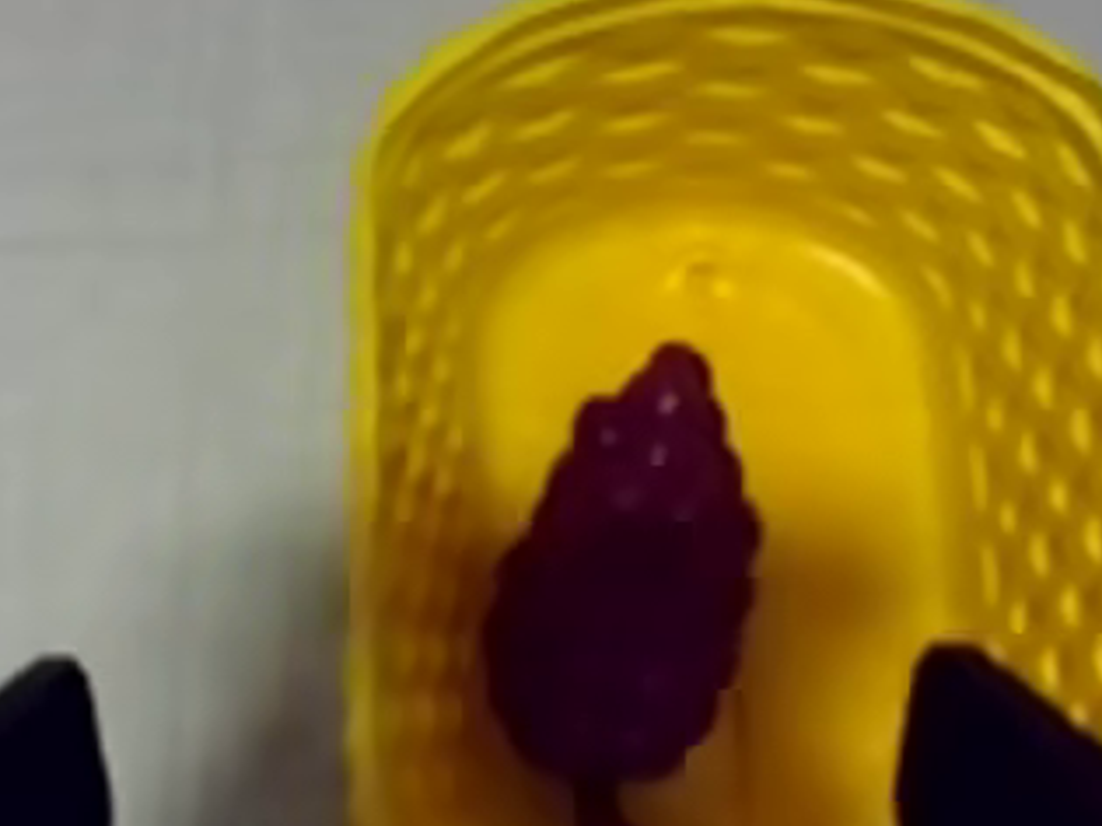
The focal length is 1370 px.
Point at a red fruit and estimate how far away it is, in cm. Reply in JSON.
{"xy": [627, 565], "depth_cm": 30.3}
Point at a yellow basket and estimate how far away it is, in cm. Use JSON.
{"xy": [774, 166], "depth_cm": 34.9}
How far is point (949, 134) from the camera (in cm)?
31.5
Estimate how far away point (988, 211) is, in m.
0.33
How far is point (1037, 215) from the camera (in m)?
0.31
